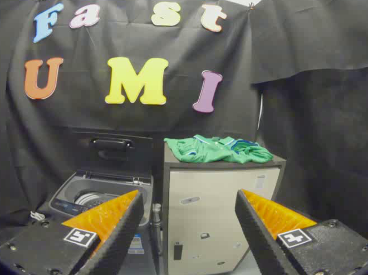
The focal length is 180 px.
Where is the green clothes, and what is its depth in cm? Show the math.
Pixel: (222, 148)
Endpoints: (169, 148), (267, 150)
Span in the image = sqrt((267 - 169)^2 + (150 - 148)^2) = 98 px
True span ≈ 32.8 cm
Distance from the camera = focal length * true span / span in the image = 180 * 32.8 / 98 = 60.2 cm
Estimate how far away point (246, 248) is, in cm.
56.0
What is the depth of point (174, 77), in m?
1.006
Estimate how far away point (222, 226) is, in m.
0.516
